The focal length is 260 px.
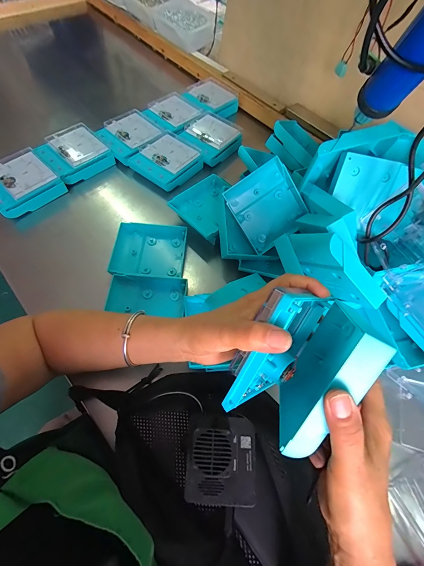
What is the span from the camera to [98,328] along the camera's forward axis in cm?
28.1

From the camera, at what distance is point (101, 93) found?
0.756m

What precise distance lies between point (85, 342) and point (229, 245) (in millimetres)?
251

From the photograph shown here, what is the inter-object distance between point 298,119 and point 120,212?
47.4 cm

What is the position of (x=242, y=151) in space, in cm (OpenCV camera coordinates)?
(5.2, -22.4, 45.1)

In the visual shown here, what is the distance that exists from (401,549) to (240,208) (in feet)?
1.545

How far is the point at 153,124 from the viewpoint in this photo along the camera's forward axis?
567mm

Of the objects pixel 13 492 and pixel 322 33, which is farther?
pixel 322 33

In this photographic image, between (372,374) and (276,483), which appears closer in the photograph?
(372,374)

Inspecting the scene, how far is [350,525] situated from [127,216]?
1.641 ft

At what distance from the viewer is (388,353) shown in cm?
17.3

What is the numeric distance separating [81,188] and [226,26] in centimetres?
55.3

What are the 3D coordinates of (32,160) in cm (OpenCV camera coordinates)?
(-32.8, -22.4, 48.4)

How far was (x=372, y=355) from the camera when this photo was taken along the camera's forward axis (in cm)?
17.6

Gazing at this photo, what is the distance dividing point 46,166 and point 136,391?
17.18 inches

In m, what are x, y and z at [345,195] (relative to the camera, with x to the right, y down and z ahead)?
(0.189, -0.124, 0.375)

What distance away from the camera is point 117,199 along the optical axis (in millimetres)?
504

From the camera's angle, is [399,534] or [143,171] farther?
[143,171]

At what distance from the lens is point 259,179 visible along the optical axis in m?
0.408

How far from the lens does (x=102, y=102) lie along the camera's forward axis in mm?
777

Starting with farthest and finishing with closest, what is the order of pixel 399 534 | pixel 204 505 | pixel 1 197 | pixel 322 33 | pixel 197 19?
1. pixel 197 19
2. pixel 322 33
3. pixel 1 197
4. pixel 399 534
5. pixel 204 505

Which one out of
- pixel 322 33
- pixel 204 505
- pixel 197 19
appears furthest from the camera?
pixel 197 19

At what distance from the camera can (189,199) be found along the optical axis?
48.0 centimetres
